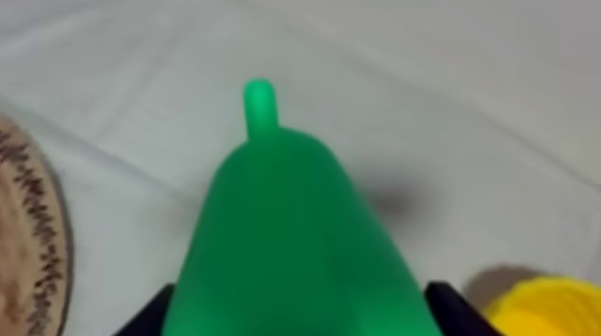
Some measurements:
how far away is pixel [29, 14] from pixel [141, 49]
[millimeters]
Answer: About 132 millimeters.
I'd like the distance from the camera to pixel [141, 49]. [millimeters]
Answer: Around 463 millimeters.
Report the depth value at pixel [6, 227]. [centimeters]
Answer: 40.7 centimeters or so.
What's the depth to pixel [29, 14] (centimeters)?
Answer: 46.7 centimeters, roughly.
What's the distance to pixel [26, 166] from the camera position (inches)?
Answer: Somewhere near 16.4 inches.
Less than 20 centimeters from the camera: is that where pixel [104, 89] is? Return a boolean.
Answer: False
